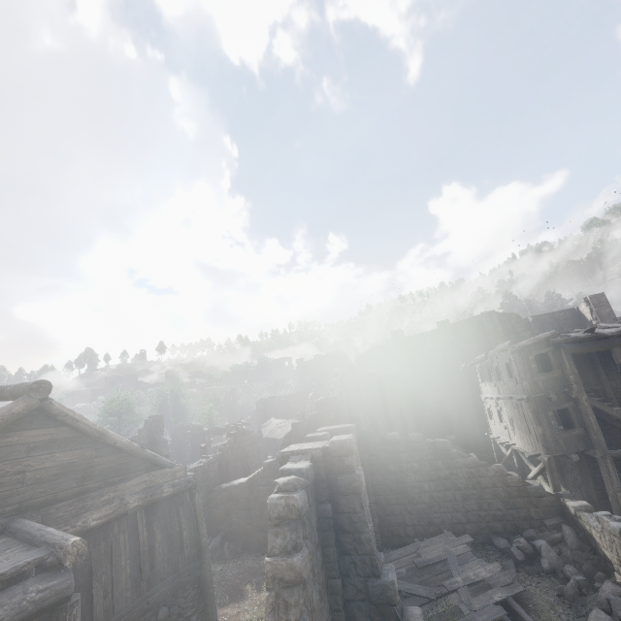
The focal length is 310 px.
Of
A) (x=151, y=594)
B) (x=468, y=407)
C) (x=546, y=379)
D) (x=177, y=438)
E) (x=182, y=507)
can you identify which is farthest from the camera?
(x=177, y=438)

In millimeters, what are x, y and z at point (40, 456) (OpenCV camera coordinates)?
(-6327, 3419, 7270)

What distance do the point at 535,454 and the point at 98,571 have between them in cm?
1835

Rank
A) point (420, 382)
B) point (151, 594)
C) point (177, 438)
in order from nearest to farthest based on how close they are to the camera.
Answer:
point (151, 594)
point (420, 382)
point (177, 438)

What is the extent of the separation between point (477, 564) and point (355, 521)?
25.9 feet

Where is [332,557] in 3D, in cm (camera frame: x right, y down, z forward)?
(55, 627, 788)

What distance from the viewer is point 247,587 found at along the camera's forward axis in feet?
45.1

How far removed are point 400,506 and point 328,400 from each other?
652 centimetres

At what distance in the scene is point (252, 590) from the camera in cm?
1351

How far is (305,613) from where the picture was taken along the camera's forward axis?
608cm

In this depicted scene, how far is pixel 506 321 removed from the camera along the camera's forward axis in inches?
1203

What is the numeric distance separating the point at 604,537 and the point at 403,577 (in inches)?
280

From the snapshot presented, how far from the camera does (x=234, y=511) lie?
18.1 meters

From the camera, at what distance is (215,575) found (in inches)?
591

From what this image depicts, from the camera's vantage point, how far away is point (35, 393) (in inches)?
282

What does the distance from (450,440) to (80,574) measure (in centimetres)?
3145

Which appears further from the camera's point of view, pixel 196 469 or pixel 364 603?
pixel 196 469

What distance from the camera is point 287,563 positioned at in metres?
6.17

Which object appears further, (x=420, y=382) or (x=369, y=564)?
(x=420, y=382)

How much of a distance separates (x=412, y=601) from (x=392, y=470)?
19.0 feet

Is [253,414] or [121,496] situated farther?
[253,414]

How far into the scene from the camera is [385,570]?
8.12m

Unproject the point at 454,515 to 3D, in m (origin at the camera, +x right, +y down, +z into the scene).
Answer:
(7.05, 10.04, 15.19)
